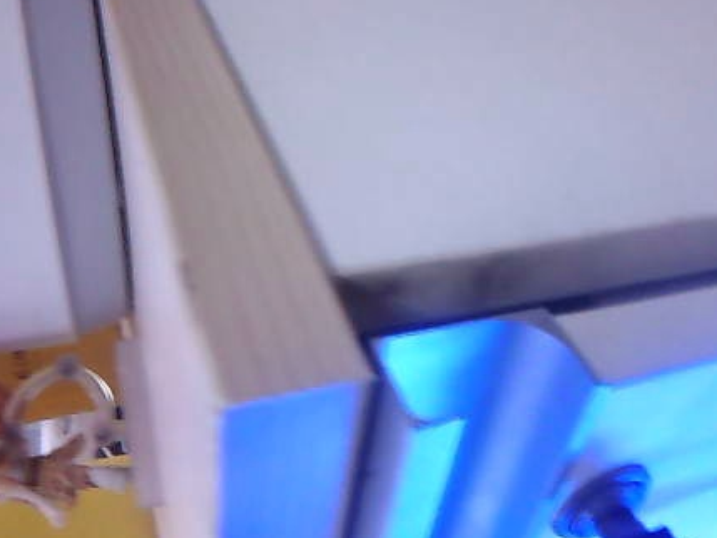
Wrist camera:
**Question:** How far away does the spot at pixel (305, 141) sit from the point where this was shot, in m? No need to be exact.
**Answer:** 0.17 m.

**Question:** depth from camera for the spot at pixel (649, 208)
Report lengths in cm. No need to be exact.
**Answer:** 17 cm.

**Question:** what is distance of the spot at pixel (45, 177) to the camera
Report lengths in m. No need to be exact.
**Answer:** 0.24 m.

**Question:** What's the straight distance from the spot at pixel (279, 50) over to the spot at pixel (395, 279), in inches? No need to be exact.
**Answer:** 3 in.

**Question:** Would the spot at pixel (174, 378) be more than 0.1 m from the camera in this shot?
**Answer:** Yes.

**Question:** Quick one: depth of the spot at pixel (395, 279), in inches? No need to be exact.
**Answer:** 6 in.

